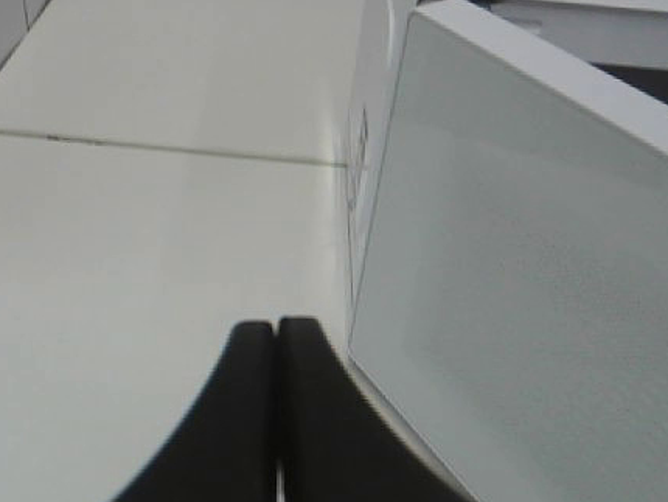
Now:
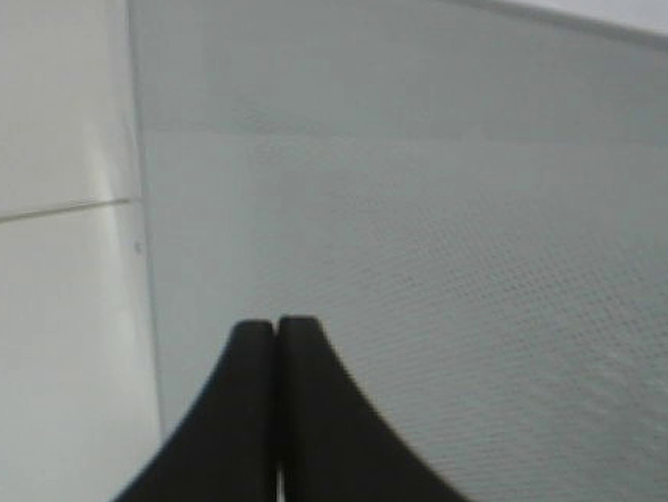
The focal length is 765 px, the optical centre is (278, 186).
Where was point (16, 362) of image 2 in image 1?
[250, 263]
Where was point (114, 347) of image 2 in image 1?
[319, 272]
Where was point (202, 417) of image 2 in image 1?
on the gripper
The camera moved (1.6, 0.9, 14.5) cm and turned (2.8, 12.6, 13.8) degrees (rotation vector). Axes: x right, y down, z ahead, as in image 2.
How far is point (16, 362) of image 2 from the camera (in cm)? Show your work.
In image 1: (250, 263)
Lens distortion: small
With the camera's turn undone = (250, 263) rotated by (-2.8, -12.6, -13.8) degrees = (103, 329)
Shift in x = 103 − 16 = 87 px
Pixels from centre = 103 − 278 = -175 px
Depth = (focal length × move right − pixels from centre × move ahead) / shift = (765 × 1.6 − (-175) × 14.5) / 87 = (1224 − (-2537.5)) / 87 = 3761.5 / 87 = 43.2 cm
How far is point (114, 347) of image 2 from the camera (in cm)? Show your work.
In image 1: (319, 272)
Lens distortion: small
With the camera's turn undone = (319, 272) rotated by (-2.8, -12.6, -13.8) degrees = (175, 319)
Shift in x = 175 − 114 = 61 px
Pixels from centre = 175 − 278 = -103 px
Depth = (focal length × move right − pixels from centre × move ahead) / shift = (765 × 1.6 − (-103) × 14.5) / 61 = (1224 − (-1493.5)) / 61 = 2717.5 / 61 = 44.5 cm
